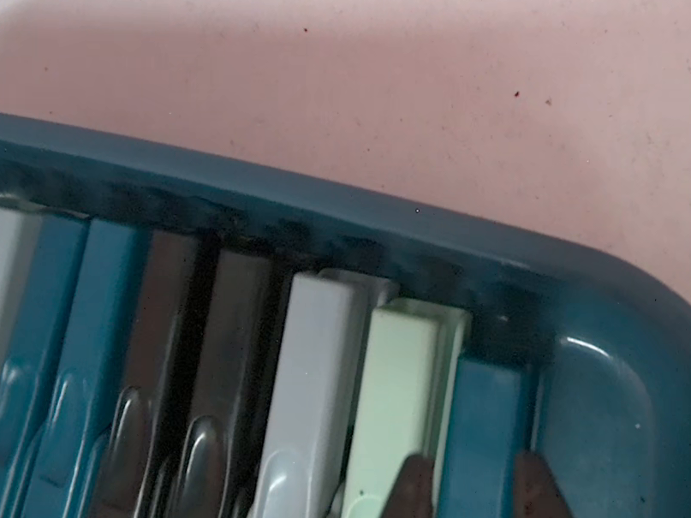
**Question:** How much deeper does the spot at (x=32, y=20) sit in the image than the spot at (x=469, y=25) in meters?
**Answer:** About 0.108m further away.

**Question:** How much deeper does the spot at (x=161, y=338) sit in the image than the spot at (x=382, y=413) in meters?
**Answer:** About 0.035m further away.

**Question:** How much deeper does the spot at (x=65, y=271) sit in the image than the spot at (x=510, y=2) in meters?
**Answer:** About 0.045m further away.

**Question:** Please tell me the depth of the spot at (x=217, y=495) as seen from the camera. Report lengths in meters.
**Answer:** It's about 0.198m away.

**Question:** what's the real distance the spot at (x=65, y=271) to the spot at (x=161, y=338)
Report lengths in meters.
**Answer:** Looks like 0.051m.

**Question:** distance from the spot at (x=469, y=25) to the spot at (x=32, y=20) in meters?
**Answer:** approx 0.222m

